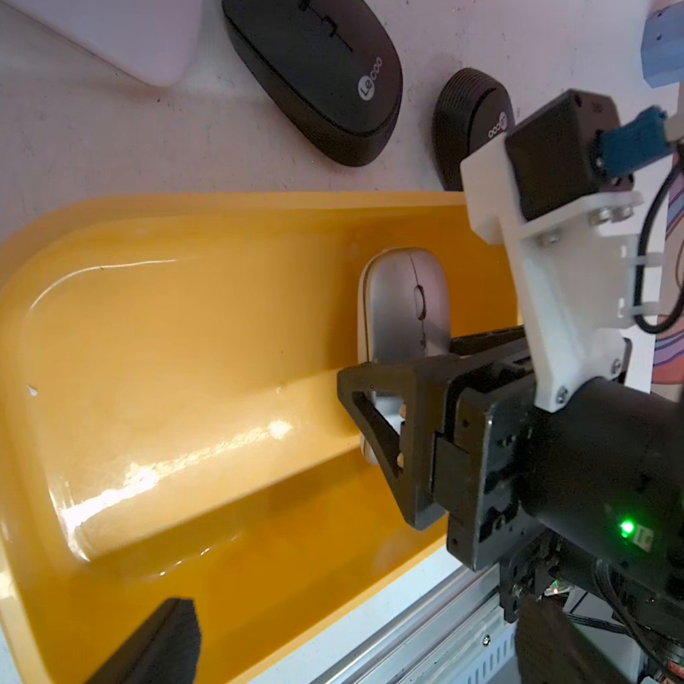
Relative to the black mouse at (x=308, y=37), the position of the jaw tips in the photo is lower.
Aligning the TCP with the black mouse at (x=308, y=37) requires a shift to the left.
